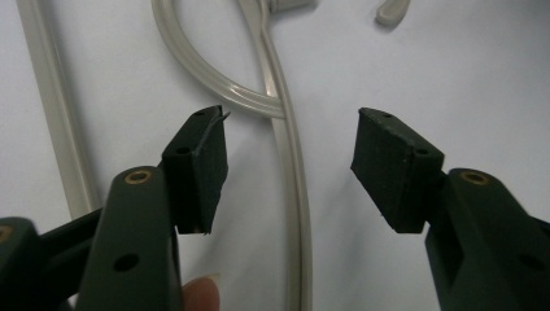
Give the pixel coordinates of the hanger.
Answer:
[291,188]

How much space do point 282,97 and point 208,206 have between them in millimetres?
69

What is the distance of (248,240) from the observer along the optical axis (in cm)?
12.0

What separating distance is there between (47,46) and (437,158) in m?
0.17

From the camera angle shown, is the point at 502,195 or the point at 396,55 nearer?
the point at 502,195

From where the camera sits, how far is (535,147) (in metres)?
0.14

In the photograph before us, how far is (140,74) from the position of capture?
0.438ft

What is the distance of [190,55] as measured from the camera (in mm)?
134

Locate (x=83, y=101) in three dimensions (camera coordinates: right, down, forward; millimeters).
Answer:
(-88, -25, 128)

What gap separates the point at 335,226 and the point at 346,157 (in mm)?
32

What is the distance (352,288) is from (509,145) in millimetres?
109

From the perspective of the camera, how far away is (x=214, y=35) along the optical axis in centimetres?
14.2

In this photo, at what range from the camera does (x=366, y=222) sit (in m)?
0.13

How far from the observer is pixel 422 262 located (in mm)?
124

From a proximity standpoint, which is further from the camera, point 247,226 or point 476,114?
point 476,114

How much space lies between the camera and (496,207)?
6.5 cm

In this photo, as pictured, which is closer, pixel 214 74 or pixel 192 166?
pixel 192 166

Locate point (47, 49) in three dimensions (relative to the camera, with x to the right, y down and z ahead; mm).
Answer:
(-107, -50, 131)
